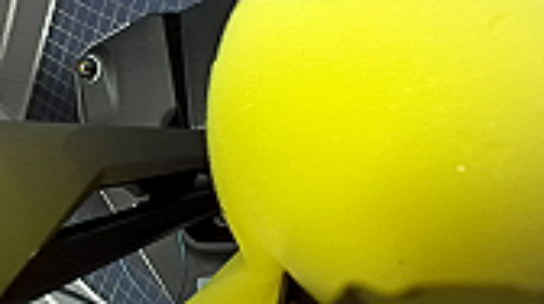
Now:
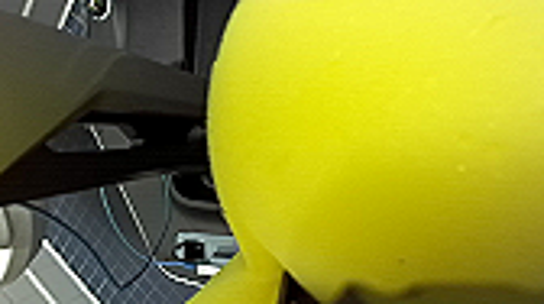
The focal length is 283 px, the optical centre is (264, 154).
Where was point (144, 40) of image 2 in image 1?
[136, 94]
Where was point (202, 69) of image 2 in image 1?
[196, 112]
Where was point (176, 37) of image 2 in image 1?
[167, 86]
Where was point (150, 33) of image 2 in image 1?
[141, 87]
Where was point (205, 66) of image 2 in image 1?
[199, 108]
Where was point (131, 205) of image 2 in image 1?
[147, 258]
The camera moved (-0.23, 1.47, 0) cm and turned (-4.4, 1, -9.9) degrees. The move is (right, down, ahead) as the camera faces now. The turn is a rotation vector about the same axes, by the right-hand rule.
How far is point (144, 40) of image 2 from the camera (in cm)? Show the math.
In image 1: (136, 94)
Lens distortion: small
With the camera's turn undone = (136, 94) rotated by (4.4, -1, 9.9) degrees = (142, 48)
Disparity in y = 48 - 40 = 8 px, too small to triangulate
Estimated depth ≈ 48.2 cm
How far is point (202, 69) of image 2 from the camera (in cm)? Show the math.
In image 1: (196, 112)
Lens distortion: small
With the camera's turn undone = (196, 112) rotated by (4.4, -1, 9.9) degrees = (200, 78)
Disparity in y = 78 - 69 = 9 px, too small to triangulate
Estimated depth ≈ 47.2 cm
